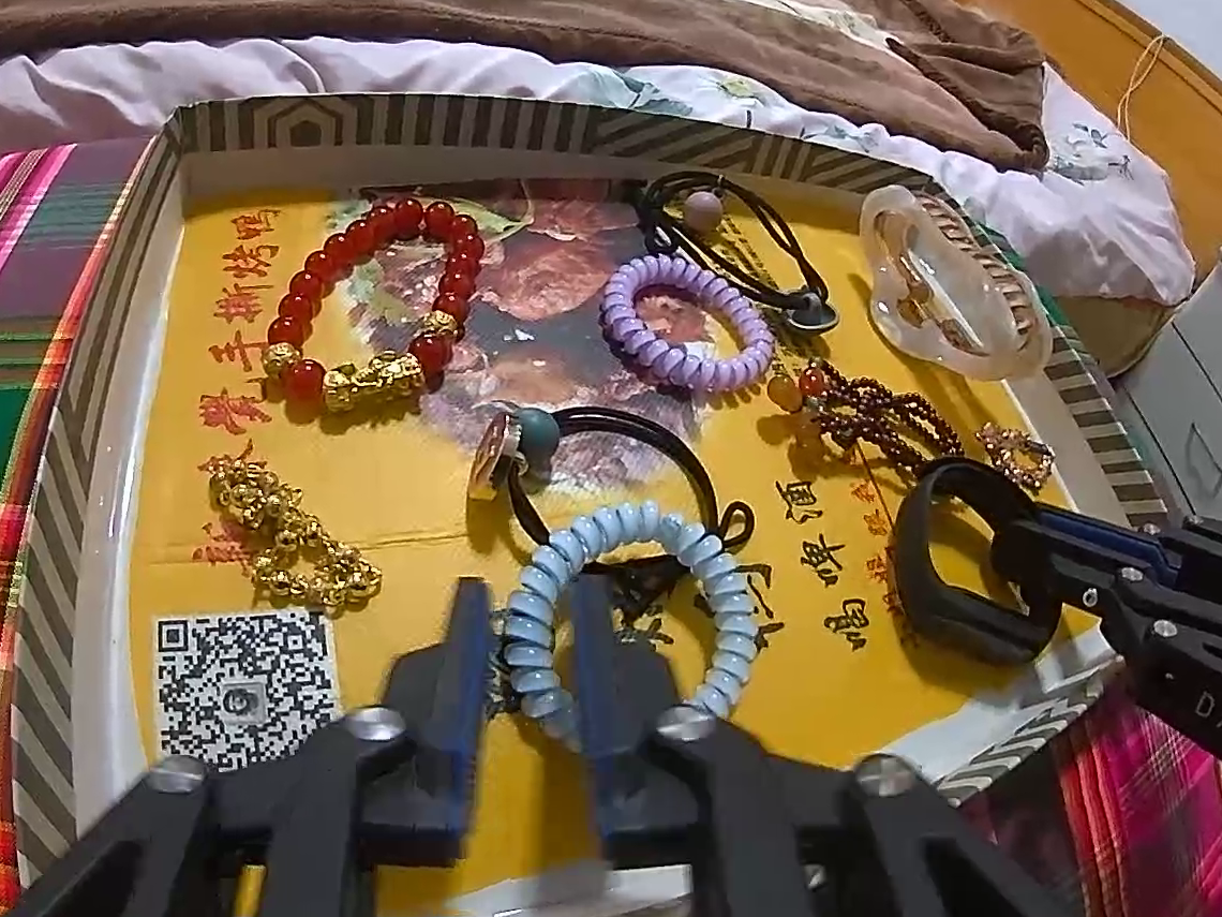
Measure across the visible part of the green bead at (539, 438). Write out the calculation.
Actual span ≈ 1.5 cm
Endpoints: (536, 407), (544, 473)
Span in the image = sqrt((544 - 536)^2 + (473 - 407)^2) = 66 px
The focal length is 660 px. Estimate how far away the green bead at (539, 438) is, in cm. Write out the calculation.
Distance from the camera = focal length * actual span / span in the image = 660 * 1.5 / 66 = 15.0 cm
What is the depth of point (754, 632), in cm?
12.9
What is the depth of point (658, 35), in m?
0.508
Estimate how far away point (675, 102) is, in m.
0.441
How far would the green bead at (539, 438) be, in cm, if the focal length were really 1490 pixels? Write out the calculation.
Distance from the camera = focal length * actual span / span in the image = 1490 * 1.5 / 66 = 33.9 cm
